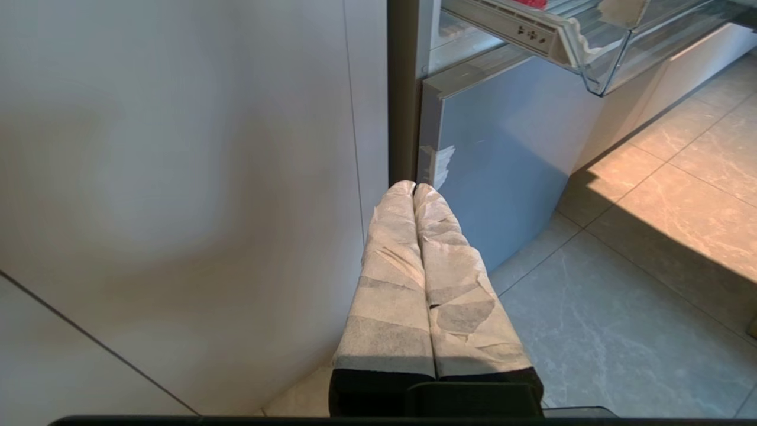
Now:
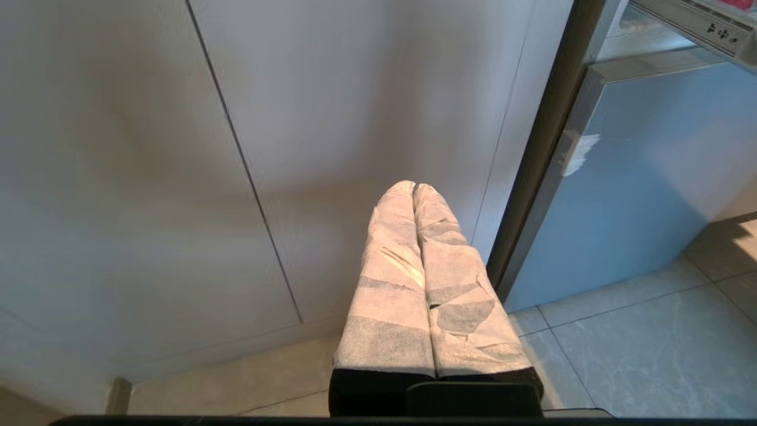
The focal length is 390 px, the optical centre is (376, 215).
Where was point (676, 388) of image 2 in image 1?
[583, 337]
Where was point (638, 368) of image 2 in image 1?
[549, 331]
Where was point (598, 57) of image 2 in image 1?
[429, 69]
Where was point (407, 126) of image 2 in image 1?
[248, 191]
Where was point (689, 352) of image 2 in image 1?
[584, 300]
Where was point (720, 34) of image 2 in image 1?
[530, 35]
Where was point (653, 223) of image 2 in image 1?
[525, 200]
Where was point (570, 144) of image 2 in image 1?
[429, 160]
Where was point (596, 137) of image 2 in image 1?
[451, 148]
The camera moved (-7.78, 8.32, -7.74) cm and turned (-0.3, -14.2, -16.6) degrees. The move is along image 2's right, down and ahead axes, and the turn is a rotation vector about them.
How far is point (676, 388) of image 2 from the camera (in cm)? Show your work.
Match in image 1: (583, 337)
Lens distortion: small
Without the rotation = (583, 337) rotated by (0.3, 14.2, 16.6) degrees = (671, 434)
Disparity in y = 434 - 388 = 46 px
Pixels from centre = 434 - 215 = 219 px
Depth = (focal length * move down - pixels from centre * move ahead) / disparity = (390 * 8.32 - 219 * (-7.74)) / 46 = (3244.8 - (-1695.06)) / 46 = 4939.86 / 46 = 107.4 cm
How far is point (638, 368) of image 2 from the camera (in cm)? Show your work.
Match in image 1: (549, 331)
Lens distortion: small
Without the rotation = (549, 331) rotated by (0.3, 14.2, 16.6) degrees = (630, 412)
Disparity in y = 412 - 368 = 44 px
Pixels from centre = 412 - 215 = 197 px
Depth = (focal length * move down - pixels from centre * move ahead) / disparity = (390 * 8.32 - 197 * (-7.74)) / 44 = (3244.8 - (-1524.78)) / 44 = 4769.58 / 44 = 108.4 cm
